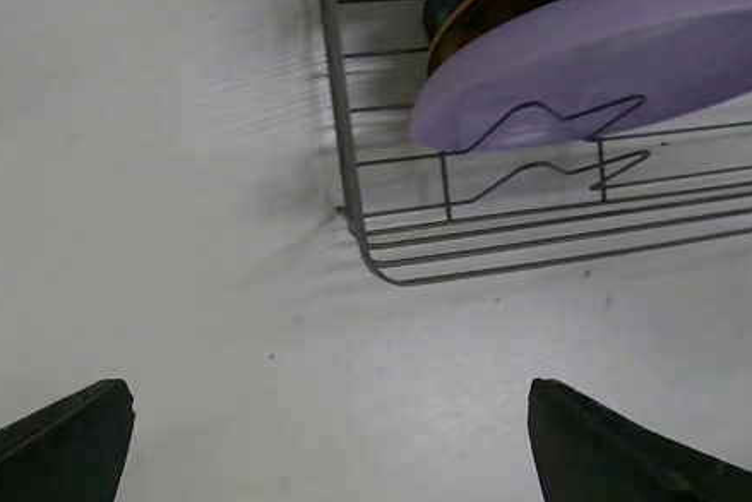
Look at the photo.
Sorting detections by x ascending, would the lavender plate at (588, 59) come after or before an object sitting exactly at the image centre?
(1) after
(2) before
1
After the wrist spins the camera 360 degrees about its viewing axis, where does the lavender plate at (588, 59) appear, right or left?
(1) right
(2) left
1
